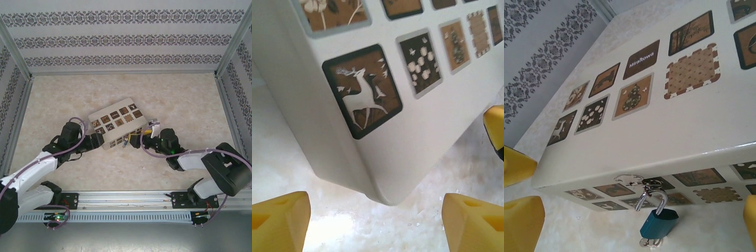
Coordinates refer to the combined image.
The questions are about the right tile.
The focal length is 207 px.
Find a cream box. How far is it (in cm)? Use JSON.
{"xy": [695, 116], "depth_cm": 11.6}
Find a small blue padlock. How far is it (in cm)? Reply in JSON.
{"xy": [659, 224], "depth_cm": 16.2}
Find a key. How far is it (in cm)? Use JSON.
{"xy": [651, 243], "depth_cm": 18.2}
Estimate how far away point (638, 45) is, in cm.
22.0
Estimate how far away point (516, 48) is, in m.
0.614
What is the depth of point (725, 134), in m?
0.098
